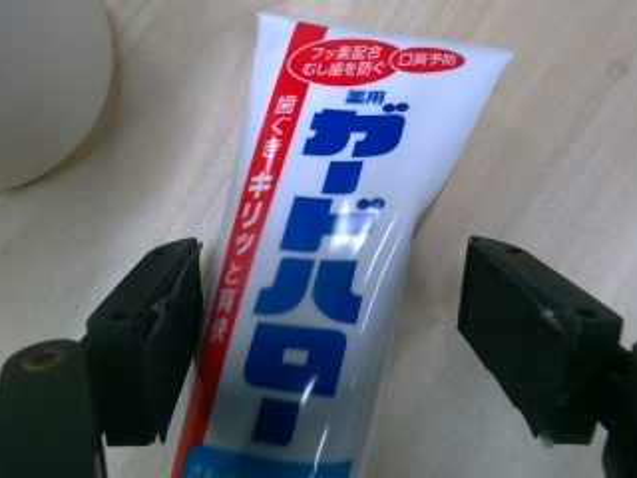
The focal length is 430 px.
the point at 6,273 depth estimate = 0.111 meters
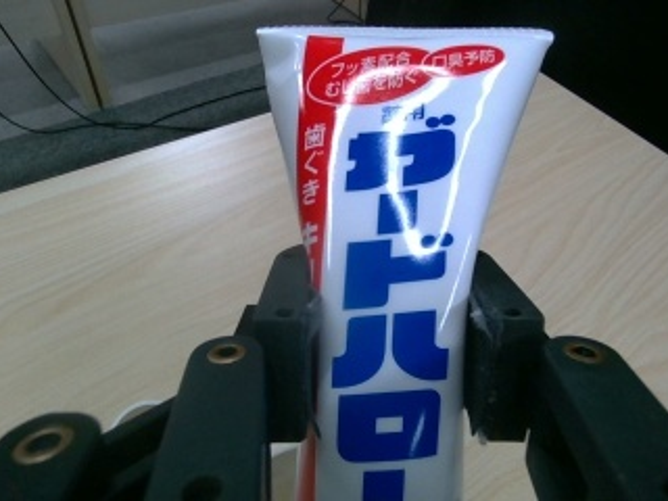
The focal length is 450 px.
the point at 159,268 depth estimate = 0.293 meters
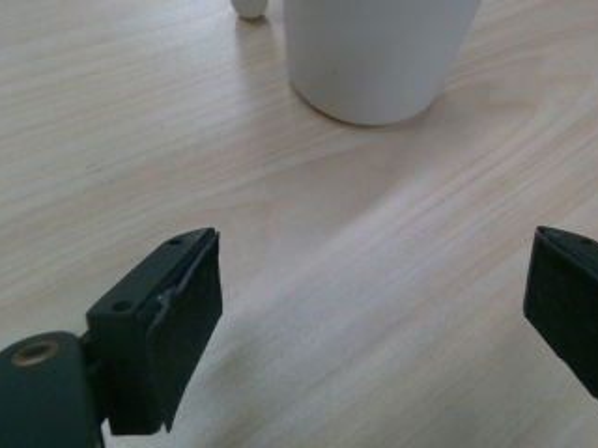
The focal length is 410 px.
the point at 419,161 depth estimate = 0.164 meters
